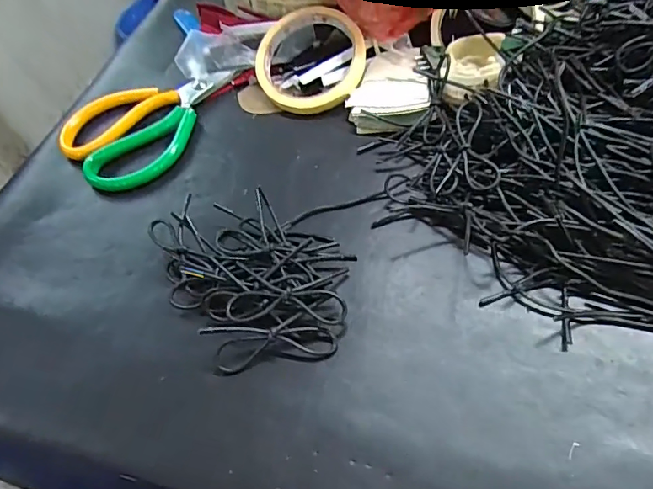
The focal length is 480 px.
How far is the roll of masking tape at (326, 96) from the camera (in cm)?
40.4
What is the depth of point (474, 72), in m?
0.352
